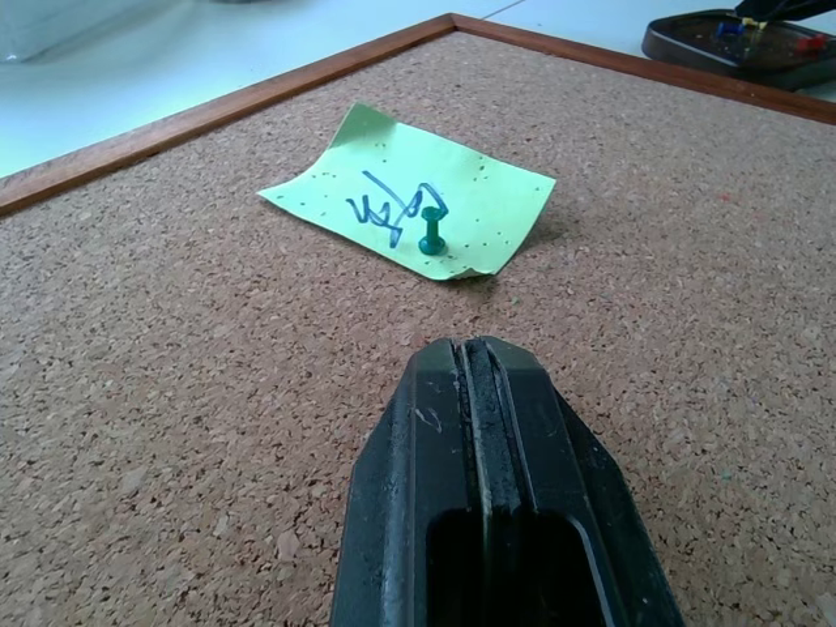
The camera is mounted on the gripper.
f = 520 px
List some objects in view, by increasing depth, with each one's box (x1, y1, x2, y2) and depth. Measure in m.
1. cork board: [0, 34, 836, 626]; 0.114 m
2. green push pin: [419, 206, 448, 256]; 0.144 m
3. green sticky note: [260, 104, 555, 280]; 0.168 m
4. red push pin: [797, 34, 827, 54]; 0.267 m
5. black tray: [643, 9, 836, 90]; 0.270 m
6. blue push pin: [716, 22, 745, 37]; 0.284 m

